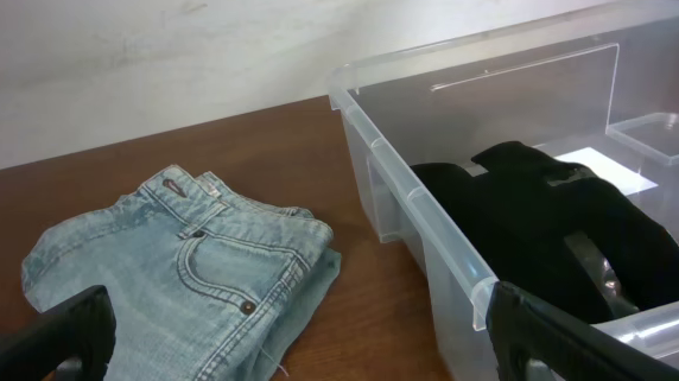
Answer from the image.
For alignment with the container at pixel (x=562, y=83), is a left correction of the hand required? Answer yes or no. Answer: no
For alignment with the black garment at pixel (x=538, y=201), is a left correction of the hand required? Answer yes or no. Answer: no
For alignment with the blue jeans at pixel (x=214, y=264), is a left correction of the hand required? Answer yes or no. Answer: yes
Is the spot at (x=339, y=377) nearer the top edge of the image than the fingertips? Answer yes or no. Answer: no
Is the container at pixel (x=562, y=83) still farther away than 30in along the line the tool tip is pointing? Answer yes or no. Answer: no
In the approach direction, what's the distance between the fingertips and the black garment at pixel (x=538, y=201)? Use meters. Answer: 0.150m
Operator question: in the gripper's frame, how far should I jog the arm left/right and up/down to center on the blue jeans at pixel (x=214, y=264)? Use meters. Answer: 0.070m to the left / 0.127m down
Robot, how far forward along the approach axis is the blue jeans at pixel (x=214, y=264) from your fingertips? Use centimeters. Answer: 16.6cm
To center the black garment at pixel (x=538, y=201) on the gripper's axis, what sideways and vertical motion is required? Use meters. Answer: 0.157m to the right / 0.060m down
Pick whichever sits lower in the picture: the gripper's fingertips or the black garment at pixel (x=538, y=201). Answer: the gripper's fingertips
